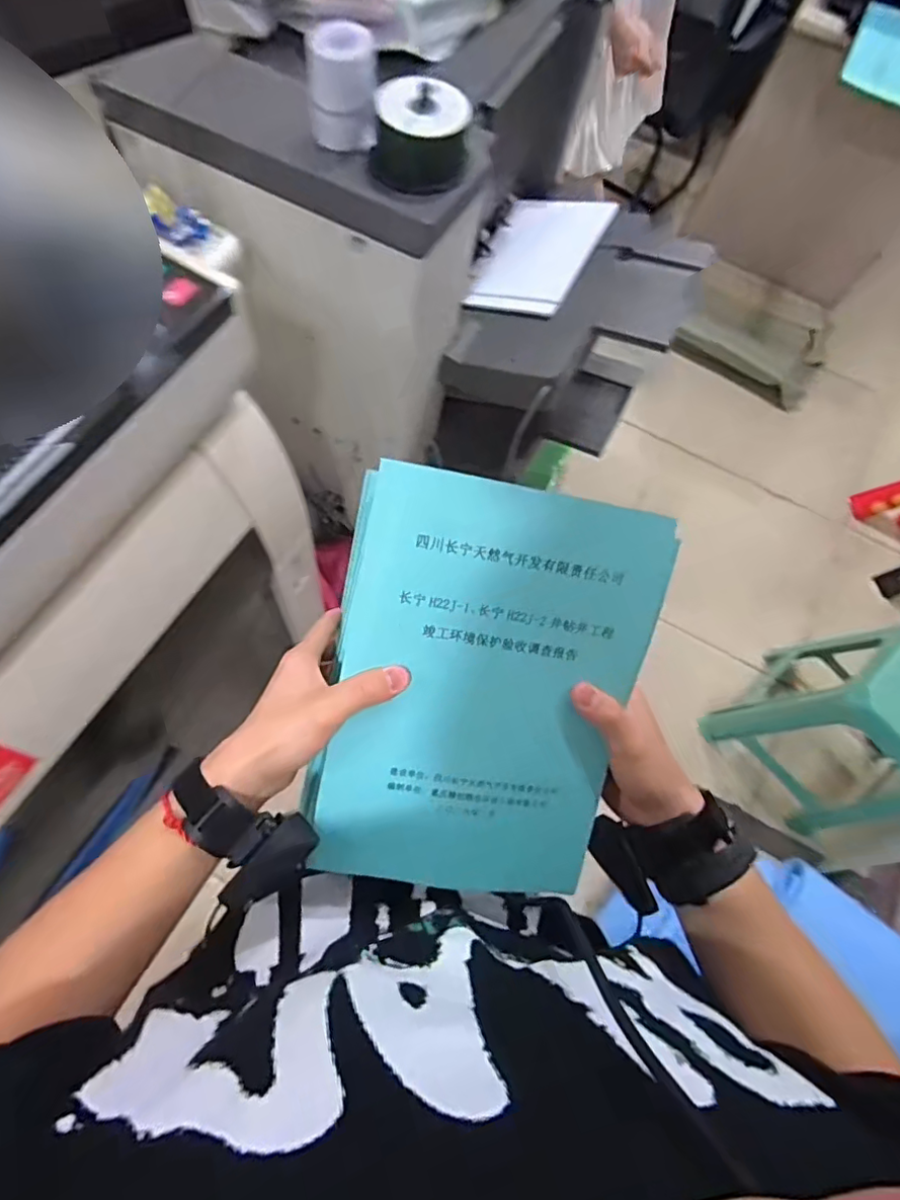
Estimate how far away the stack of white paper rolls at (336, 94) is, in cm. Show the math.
Edge pixels: (341, 20), (341, 152)
True size ≈ 17.3 cm
Apparent size = 152 − 20 = 132 px
Focal length ≈ 580 px
Depth = focal length × true size / apparent size = 580 × 17.3 / 132 = 76.0 cm
